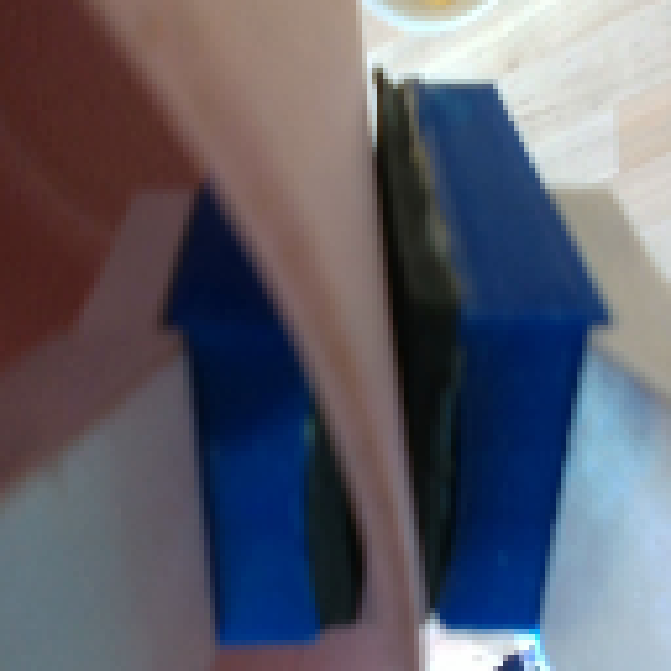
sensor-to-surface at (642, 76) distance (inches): 14
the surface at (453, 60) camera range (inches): 13
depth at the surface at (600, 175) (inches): 14
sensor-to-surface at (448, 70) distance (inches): 13
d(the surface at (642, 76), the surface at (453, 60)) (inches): 4
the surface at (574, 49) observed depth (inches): 13
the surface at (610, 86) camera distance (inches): 14
